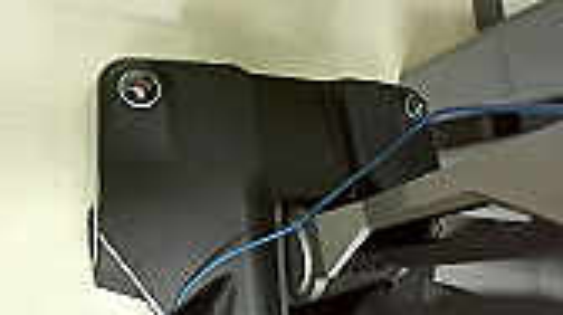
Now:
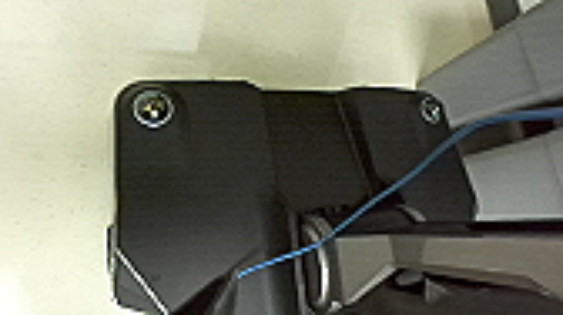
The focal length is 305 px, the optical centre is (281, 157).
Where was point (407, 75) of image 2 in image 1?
[391, 68]
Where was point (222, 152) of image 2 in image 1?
[210, 138]
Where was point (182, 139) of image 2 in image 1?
[169, 122]
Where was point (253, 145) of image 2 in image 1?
[241, 133]
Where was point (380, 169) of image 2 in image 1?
[362, 161]
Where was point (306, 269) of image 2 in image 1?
[289, 260]
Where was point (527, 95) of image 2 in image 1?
[502, 98]
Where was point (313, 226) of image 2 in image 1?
[296, 215]
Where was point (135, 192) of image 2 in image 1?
[119, 175]
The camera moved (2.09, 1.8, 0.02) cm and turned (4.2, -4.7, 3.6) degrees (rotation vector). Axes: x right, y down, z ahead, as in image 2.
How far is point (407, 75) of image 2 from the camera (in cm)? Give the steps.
Match in image 1: (391, 68)
Lens distortion: small
Without the rotation = (391, 68) rotated by (-4.2, 4.7, -3.6) degrees = (412, 82)
Disparity in y = 82 - 75 = 7 px, too small to triangulate
Depth ~ 106.1 cm
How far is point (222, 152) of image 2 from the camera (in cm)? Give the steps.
Match in image 1: (210, 138)
Lens distortion: small
Without the rotation = (210, 138) rotated by (-4.2, 4.7, -3.6) degrees = (236, 164)
Disparity in x = 236 - 222 = 14 px
Pixels from centre = 236 - 281 = -45 px
Depth = (focal length * move right - pixels from centre * move ahead) / disparity = (305 * 2.09 - (-45) * 0.02) / 14 = (637.45 - (-0.9)) / 14 = 638.35 / 14 = 45.6 cm
